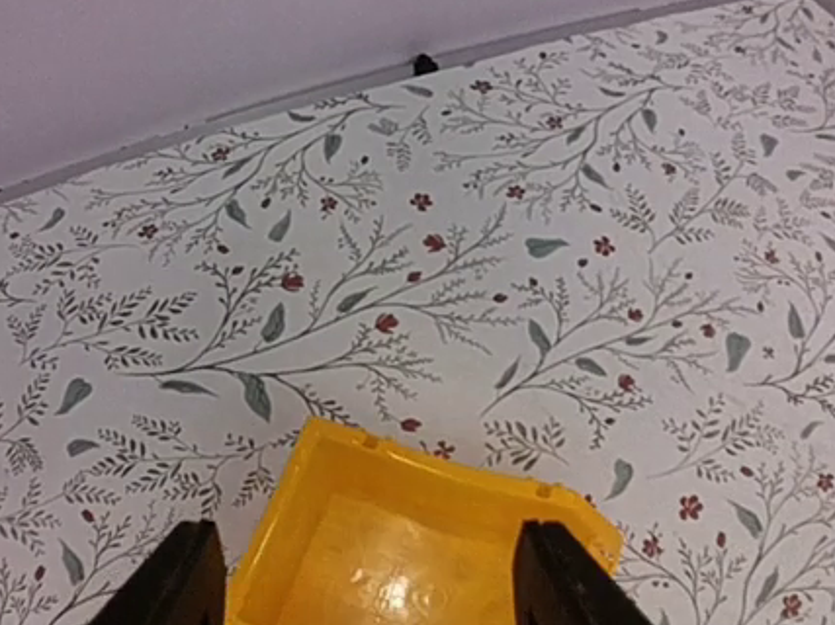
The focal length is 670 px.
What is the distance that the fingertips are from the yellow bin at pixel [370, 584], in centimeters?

28.5 centimeters

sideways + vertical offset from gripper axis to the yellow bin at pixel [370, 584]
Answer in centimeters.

0.1 centimeters right / 24.2 centimeters down

